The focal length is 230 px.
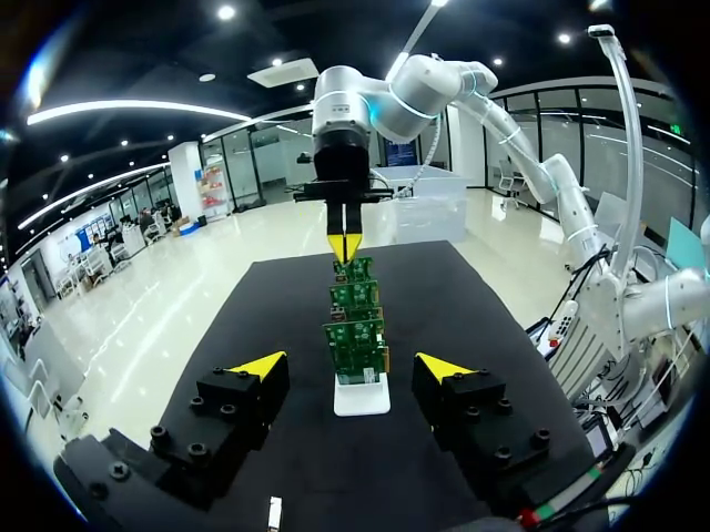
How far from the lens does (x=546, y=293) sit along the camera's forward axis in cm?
158.0

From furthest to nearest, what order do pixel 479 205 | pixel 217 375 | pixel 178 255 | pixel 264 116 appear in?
pixel 264 116
pixel 479 205
pixel 178 255
pixel 217 375

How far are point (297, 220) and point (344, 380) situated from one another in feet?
13.100

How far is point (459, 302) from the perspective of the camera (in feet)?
1.573

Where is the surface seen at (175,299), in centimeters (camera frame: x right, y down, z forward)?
(-212.7, 35.2, 212.4)

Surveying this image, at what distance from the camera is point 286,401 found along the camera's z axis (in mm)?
308

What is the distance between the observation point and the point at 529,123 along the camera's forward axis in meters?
2.928

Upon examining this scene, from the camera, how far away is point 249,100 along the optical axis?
3.387 m

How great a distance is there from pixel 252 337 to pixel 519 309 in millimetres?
1826

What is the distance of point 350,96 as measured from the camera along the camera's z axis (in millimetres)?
299

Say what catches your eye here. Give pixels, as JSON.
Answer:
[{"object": "module", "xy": [273, 511]}]

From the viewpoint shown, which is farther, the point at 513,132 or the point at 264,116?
the point at 264,116

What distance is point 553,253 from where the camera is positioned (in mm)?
2167

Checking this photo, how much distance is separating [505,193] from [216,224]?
7.018m

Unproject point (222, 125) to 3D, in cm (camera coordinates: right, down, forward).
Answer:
(-333.8, -357.9, 426.6)

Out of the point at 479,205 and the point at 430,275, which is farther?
the point at 479,205

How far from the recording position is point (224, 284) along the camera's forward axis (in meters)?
2.299

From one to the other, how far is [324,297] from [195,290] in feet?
8.123
